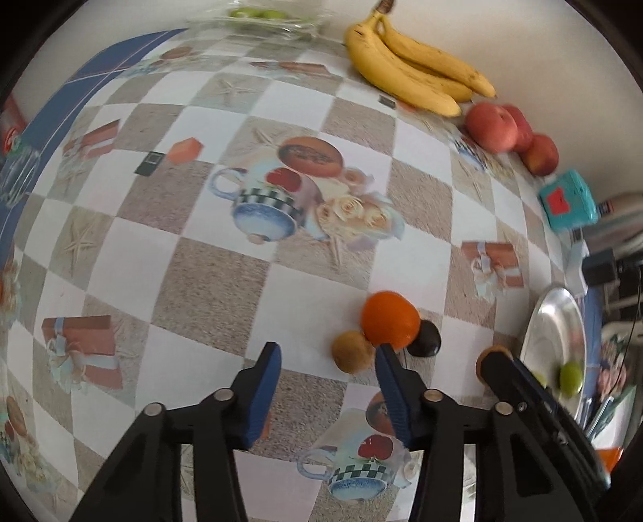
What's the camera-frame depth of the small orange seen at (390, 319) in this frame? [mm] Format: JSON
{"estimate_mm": 129}

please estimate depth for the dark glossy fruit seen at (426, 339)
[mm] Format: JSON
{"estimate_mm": 143}

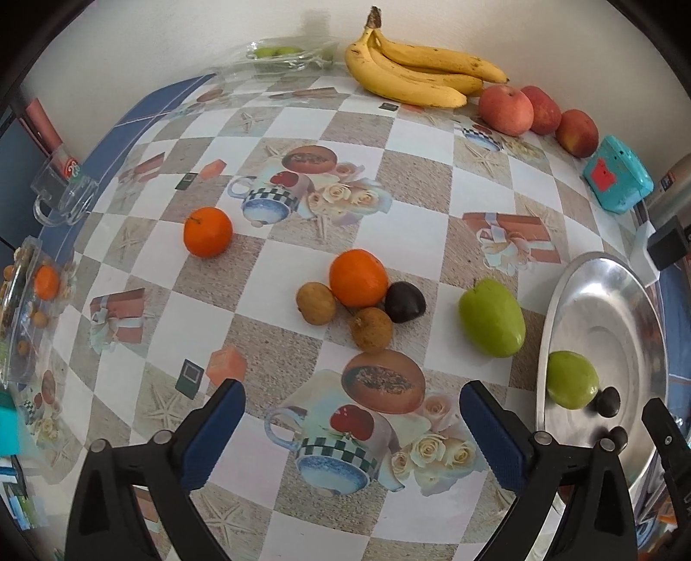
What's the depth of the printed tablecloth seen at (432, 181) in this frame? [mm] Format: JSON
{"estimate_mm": 205}

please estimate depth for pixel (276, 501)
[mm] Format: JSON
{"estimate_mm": 131}

